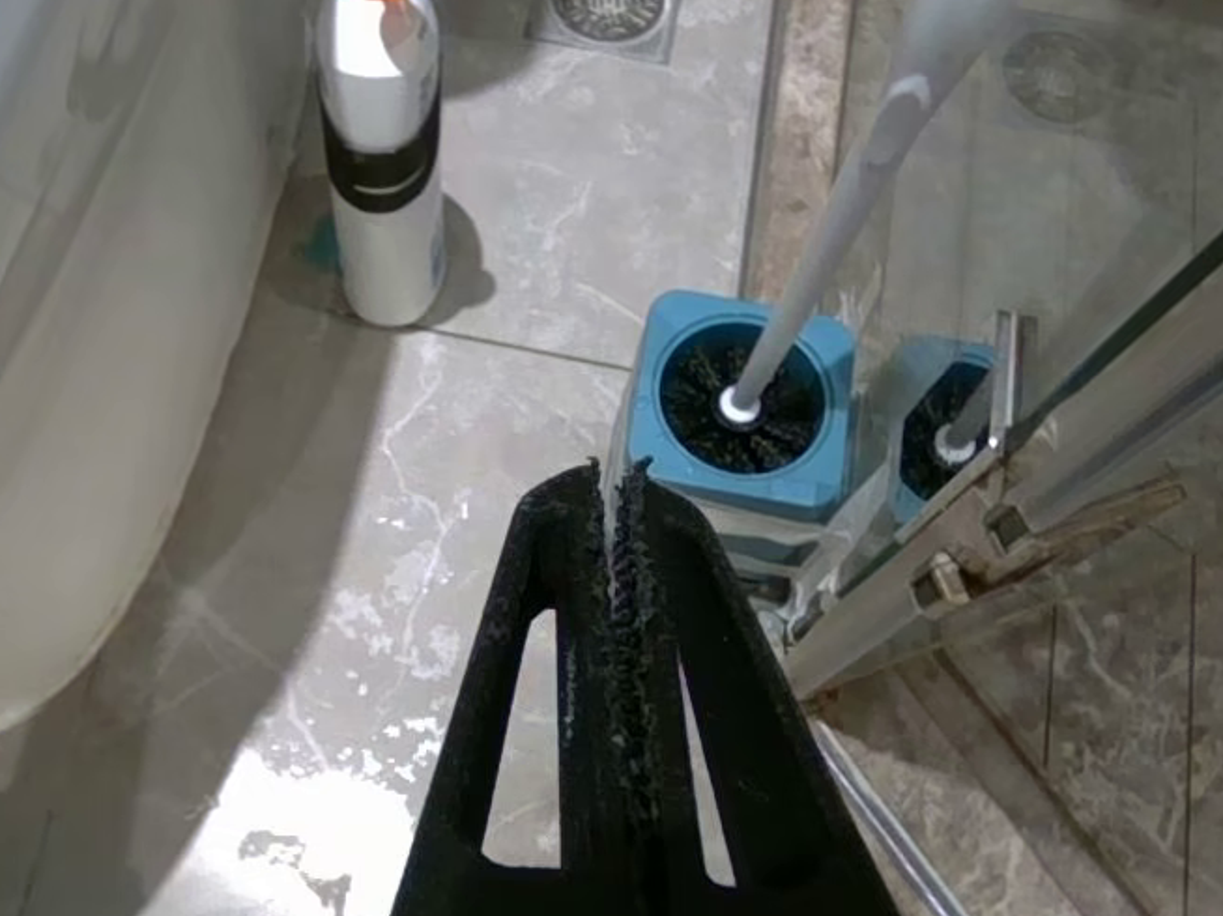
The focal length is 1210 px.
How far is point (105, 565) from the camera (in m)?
0.654
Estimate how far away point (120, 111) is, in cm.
42.8
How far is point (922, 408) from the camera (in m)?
0.464
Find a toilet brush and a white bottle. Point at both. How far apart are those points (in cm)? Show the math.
Toilet brush: pixel (877, 159), depth ≈ 39.0 cm
White bottle: pixel (384, 143), depth ≈ 58.5 cm
Difference in the image plane ≈ 19.0 cm
Depth difference = 58.5 - 39.0 = 19.5 cm
Distance = sqrt(difference in the image plane^2 + depth difference^2) = sqrt(19.0^2 + 19.5^2) = 27.2 cm
